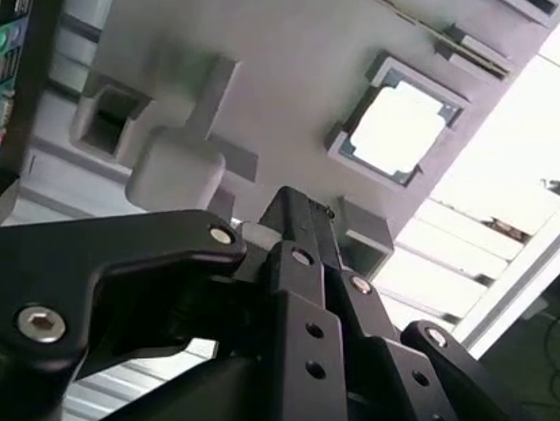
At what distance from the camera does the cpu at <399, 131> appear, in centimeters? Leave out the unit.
31.1
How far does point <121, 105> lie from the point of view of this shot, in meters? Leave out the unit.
0.308
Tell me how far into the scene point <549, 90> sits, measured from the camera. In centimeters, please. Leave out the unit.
32.2
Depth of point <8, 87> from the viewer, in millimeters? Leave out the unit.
297
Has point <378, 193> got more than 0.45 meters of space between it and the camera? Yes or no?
no
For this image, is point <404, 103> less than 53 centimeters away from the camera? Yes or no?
yes
